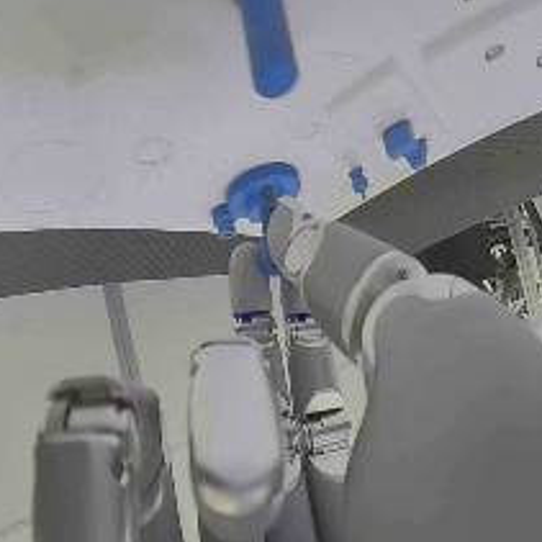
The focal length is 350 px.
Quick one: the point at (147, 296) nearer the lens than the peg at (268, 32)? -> no
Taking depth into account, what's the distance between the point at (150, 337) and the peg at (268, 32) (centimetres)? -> 111.7
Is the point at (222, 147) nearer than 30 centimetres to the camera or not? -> yes
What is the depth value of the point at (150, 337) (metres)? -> 1.136
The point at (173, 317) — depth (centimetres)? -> 118.2
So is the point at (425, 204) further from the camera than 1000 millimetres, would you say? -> no
